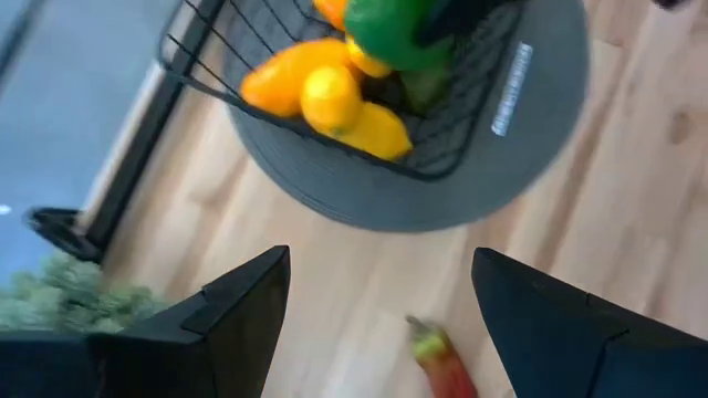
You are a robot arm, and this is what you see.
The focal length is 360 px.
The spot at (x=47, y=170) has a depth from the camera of 50.7in.
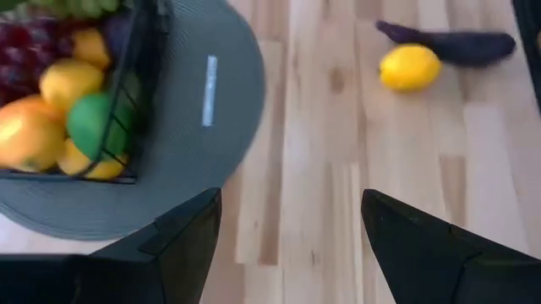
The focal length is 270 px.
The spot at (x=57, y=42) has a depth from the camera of 10.0in.
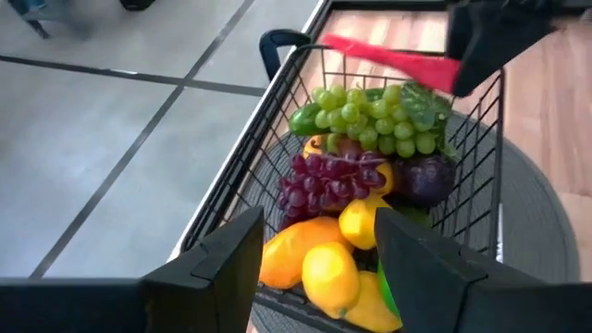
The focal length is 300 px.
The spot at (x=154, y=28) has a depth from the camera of 102.5in.
